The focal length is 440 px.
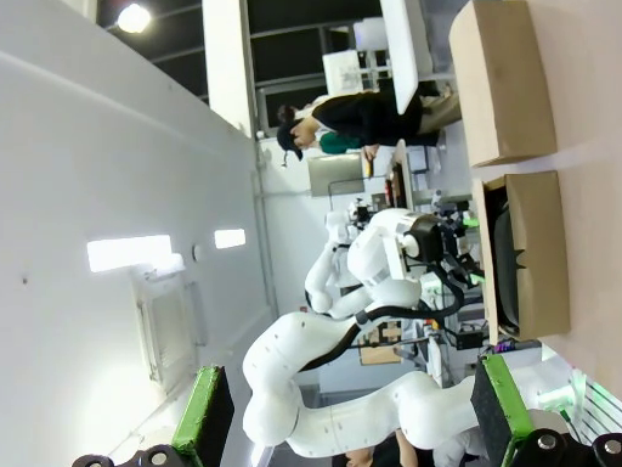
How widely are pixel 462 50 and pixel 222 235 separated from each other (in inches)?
156.89

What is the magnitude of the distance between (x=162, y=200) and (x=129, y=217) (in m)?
0.537

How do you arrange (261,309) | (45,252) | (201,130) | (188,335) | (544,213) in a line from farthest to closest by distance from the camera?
(261,309)
(201,130)
(188,335)
(45,252)
(544,213)

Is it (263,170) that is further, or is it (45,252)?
(263,170)

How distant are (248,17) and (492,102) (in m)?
6.375

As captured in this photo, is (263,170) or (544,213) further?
(263,170)

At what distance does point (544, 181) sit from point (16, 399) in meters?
2.006

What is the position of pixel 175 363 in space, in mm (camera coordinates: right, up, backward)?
(-1000, -939, -3066)

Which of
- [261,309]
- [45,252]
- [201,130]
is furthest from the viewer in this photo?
[261,309]

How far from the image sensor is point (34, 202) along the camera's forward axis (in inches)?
71.74

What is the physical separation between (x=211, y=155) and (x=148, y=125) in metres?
1.326

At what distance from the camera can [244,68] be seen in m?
5.766

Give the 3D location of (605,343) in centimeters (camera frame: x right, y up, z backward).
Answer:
(37.1, -13.4, -46.1)

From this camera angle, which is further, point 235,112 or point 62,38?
point 235,112

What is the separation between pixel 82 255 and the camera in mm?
2168

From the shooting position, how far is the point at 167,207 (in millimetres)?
3299

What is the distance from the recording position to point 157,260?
302.8 centimetres

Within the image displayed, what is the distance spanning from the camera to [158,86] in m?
3.268

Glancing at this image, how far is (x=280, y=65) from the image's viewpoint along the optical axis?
614.3cm

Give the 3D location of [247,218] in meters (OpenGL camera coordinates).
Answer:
(-0.778, 0.188, -5.386)

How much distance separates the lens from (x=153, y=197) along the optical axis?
10.098 feet

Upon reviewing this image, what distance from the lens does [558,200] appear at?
56.8 centimetres

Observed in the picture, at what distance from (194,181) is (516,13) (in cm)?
361.3
